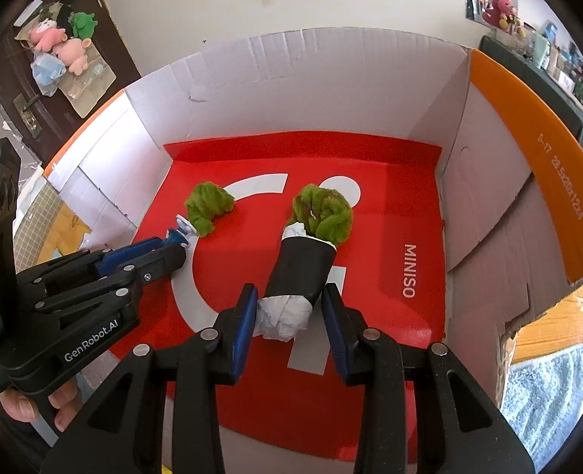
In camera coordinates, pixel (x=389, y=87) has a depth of 0.11 meters.
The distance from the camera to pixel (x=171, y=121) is 0.17 meters.
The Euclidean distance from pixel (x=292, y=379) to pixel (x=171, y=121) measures 0.22 meters.
